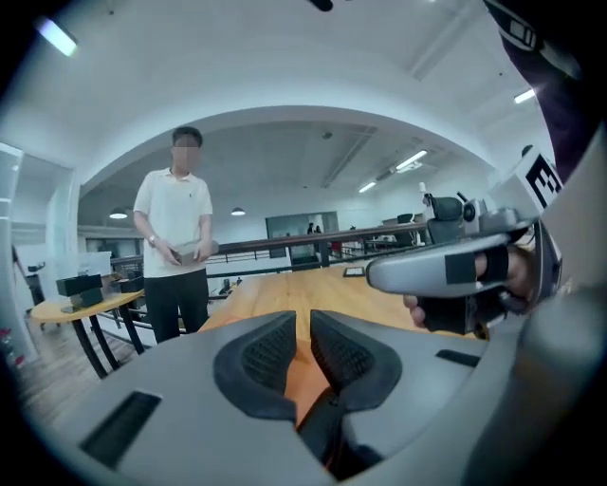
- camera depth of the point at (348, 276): 0.78 m.
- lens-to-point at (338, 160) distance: 4.90 m.
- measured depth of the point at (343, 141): 3.80 m.
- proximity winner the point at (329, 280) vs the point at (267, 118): The point at (329, 280).
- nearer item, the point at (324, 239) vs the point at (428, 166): The point at (324, 239).
